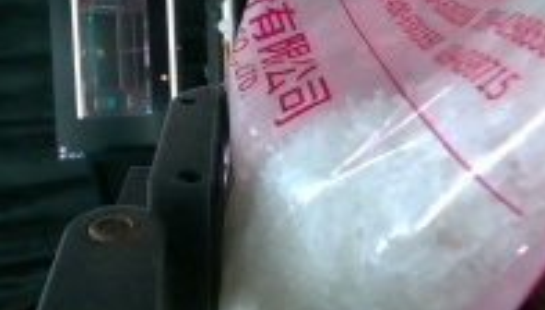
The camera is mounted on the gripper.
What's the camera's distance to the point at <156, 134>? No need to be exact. 1742 millimetres
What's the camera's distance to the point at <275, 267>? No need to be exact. 82 millimetres
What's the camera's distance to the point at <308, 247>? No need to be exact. 79 millimetres
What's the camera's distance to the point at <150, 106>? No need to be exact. 1725 millimetres
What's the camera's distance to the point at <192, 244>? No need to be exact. 85 millimetres
